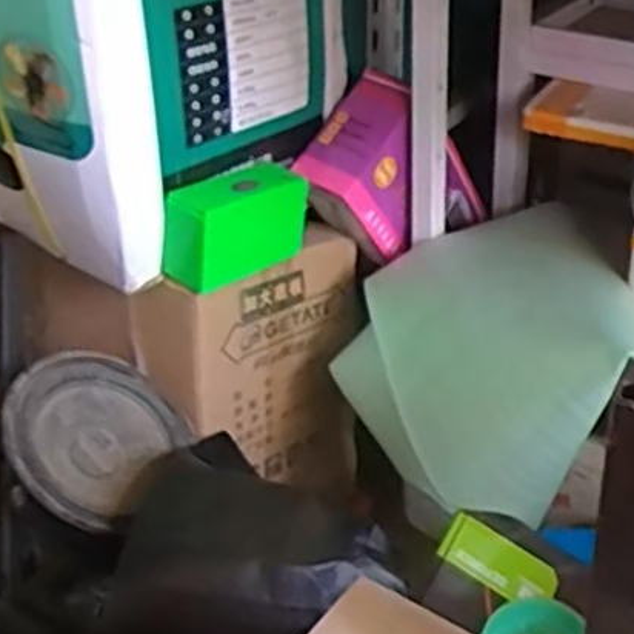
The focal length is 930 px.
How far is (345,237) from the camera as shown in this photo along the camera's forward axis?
116.7cm

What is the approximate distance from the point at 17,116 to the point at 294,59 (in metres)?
0.297

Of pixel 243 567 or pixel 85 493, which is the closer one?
pixel 243 567

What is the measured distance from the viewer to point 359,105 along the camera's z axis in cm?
110.8

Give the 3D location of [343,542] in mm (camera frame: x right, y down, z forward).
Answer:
(29, 208, 895)

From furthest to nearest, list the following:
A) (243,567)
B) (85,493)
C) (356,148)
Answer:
1. (356,148)
2. (85,493)
3. (243,567)

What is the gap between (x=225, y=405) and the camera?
1.100 metres

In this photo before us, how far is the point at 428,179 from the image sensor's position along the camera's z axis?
1.086 metres

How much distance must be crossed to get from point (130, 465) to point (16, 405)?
0.137 m

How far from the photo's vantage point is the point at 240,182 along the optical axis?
1025 mm

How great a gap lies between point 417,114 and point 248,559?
1.672 ft

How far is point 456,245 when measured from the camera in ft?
3.612

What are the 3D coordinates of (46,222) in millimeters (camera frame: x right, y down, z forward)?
(-289, -107, 1061)

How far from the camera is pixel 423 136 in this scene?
106.2cm

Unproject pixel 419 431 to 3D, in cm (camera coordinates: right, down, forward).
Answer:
(12.0, 12.9, 107.3)

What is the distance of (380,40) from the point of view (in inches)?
46.19

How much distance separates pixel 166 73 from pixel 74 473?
1.351ft

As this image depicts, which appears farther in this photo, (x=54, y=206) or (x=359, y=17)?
(x=359, y=17)

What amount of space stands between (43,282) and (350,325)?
1.285 feet

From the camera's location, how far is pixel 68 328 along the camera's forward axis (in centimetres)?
125.8

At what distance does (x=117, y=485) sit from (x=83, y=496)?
4.5 cm

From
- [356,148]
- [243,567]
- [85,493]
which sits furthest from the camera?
[356,148]
